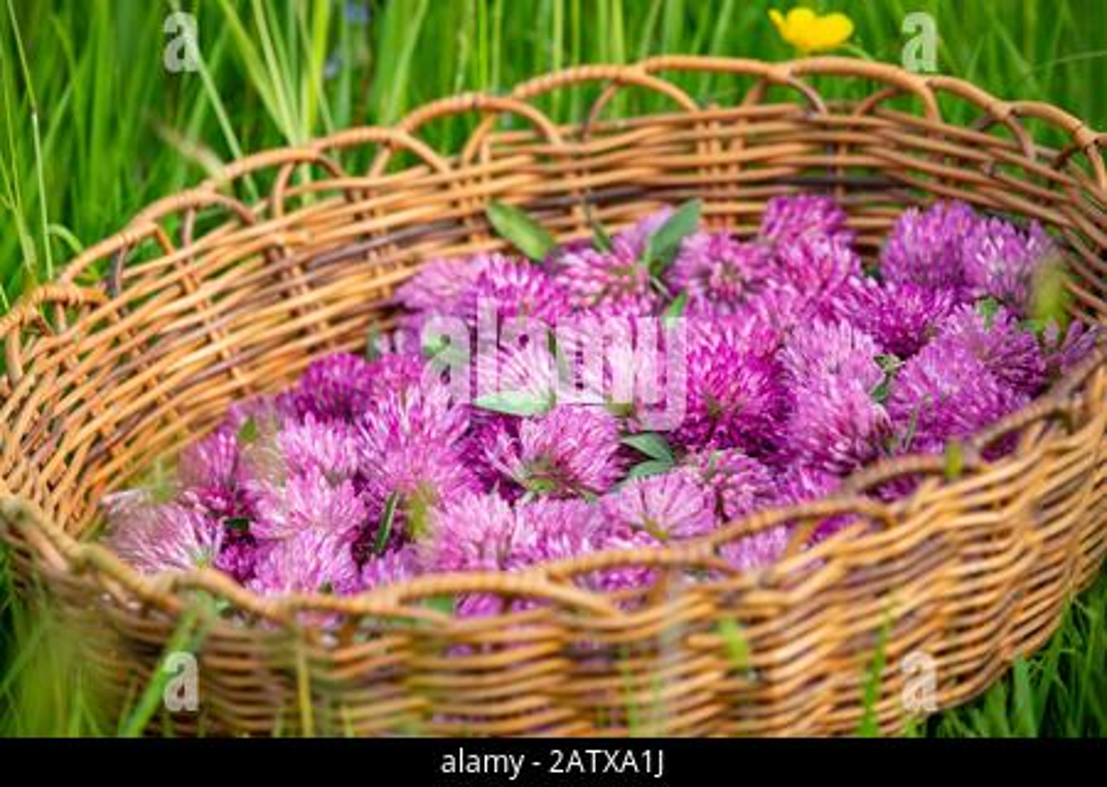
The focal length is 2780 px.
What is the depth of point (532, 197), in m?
0.832
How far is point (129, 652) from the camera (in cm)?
62.4
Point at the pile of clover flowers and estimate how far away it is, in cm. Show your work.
Location: (601, 453)
Opposite edges: (114, 527), (1051, 269)
Size in pixels = sqrt((1051 - 114)**2 + (527 - 269)**2) = 972 px
Actual size ~ 25.0 cm
Depth = focal length * actual size / size in pixels = 2780 * 25.0 / 972 = 71.5 cm
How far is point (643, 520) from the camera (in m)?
0.661
